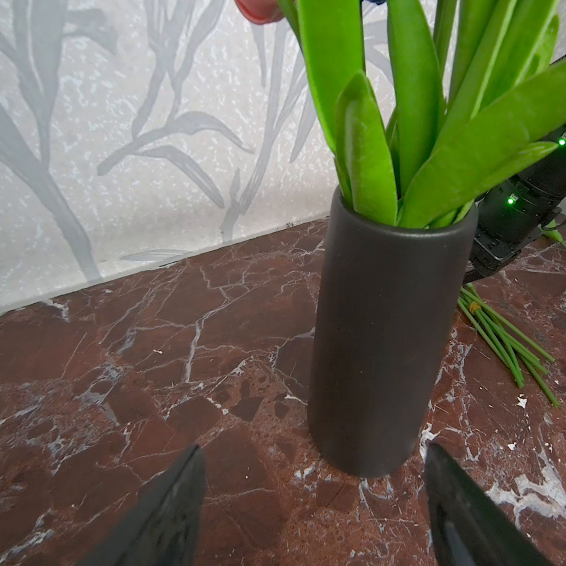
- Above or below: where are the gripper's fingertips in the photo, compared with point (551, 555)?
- above
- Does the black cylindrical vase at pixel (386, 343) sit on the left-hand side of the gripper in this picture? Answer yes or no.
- no
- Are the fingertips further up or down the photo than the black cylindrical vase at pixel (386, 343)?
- down
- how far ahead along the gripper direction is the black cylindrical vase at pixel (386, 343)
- approx. 7.9 cm
